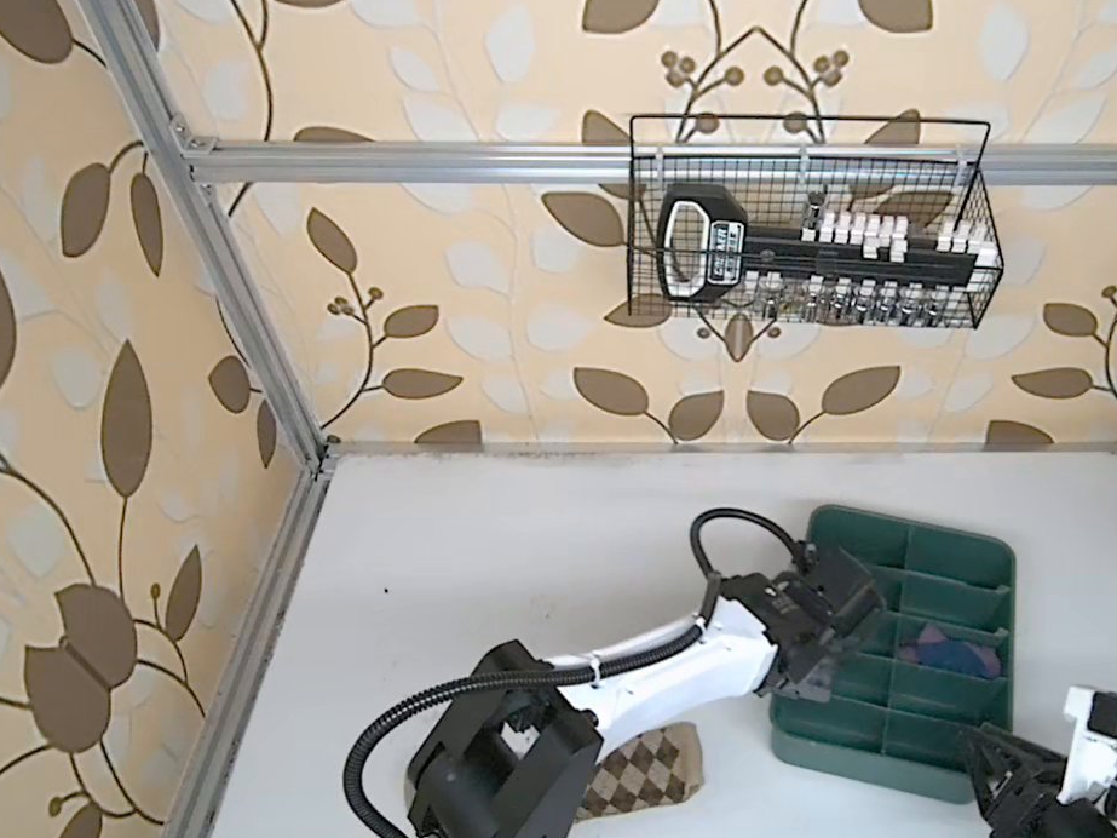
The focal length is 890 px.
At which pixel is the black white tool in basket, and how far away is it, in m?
(835, 265), 0.840 m
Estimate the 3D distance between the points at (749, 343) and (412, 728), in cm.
77.7
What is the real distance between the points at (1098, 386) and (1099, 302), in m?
0.141
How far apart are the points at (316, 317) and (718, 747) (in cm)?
71.7
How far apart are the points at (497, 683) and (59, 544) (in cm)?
51.5
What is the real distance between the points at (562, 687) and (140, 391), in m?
0.649
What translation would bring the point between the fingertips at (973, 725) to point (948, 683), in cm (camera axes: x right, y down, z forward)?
1.9, -1.5, 13.8
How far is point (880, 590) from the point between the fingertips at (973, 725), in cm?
15.6
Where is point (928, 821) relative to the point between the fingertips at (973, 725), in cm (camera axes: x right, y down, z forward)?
-0.8, 11.9, 11.3
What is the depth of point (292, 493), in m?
1.241
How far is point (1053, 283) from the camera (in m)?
1.059
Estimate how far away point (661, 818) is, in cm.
90.2
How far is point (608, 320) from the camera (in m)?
1.105
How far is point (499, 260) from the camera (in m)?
1.033
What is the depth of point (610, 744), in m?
0.543
